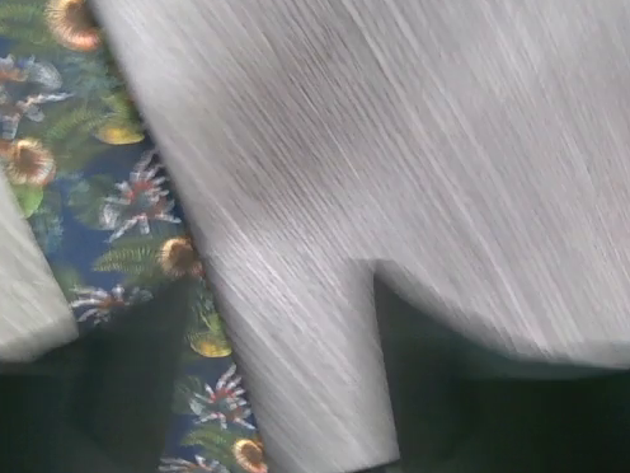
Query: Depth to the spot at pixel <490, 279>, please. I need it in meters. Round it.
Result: That's 0.24 meters.
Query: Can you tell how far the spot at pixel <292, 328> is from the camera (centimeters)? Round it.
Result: Roughly 23 centimeters from the viewpoint.
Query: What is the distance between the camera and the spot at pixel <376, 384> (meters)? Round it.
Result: 0.25 meters, roughly.
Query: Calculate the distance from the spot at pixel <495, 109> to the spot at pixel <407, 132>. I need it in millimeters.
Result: Approximately 39 millimeters.
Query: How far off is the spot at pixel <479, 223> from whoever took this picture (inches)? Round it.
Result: The spot at pixel <479, 223> sits about 9 inches away.
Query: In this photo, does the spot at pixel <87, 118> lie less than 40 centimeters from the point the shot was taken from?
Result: Yes.
